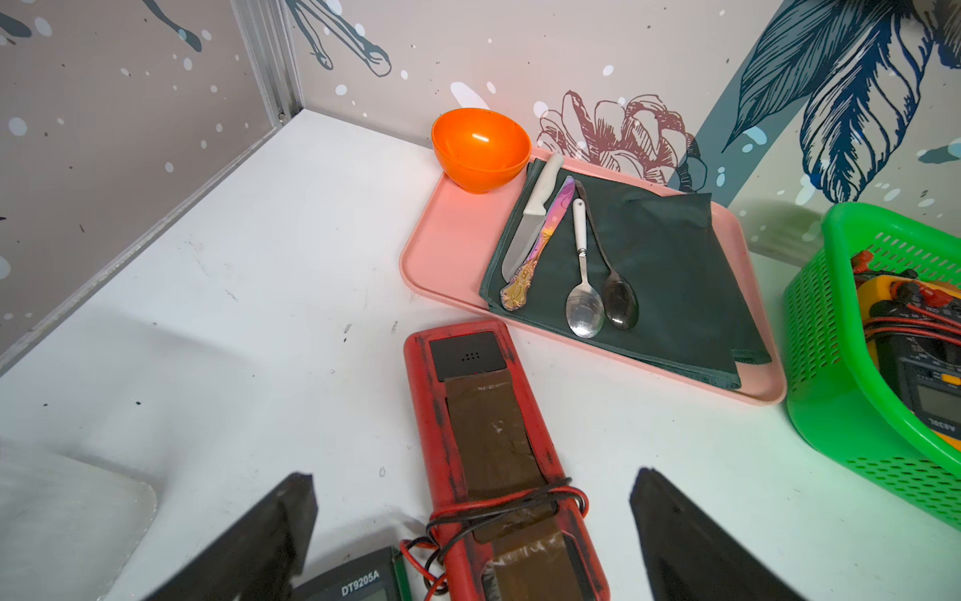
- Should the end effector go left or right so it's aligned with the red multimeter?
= left
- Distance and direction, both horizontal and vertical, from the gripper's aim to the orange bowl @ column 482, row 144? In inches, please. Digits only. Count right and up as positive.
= (+0.4, +2.2)
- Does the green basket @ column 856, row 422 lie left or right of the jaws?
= right
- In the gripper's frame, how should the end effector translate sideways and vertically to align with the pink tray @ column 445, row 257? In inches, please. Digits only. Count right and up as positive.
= (-1.2, -1.5)
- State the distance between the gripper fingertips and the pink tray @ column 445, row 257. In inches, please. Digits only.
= 10.6
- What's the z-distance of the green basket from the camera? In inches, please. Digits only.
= 10.0
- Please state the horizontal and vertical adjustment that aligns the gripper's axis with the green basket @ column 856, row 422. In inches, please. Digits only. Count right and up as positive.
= (+11.4, -4.2)
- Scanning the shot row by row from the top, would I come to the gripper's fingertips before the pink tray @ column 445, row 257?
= no
